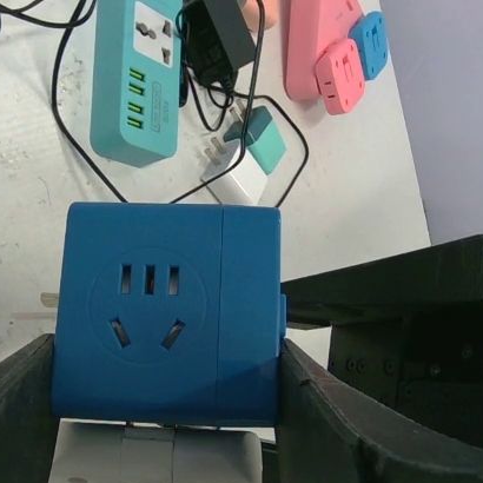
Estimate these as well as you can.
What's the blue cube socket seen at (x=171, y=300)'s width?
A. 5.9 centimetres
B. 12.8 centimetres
A
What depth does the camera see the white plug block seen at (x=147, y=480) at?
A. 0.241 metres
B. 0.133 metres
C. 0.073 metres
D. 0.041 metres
B
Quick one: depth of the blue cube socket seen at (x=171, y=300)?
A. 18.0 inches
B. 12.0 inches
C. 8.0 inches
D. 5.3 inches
D
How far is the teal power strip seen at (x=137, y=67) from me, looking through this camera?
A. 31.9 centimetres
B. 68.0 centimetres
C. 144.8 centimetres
A
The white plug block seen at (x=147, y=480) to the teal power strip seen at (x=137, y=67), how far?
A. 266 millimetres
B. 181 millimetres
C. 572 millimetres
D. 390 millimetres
A
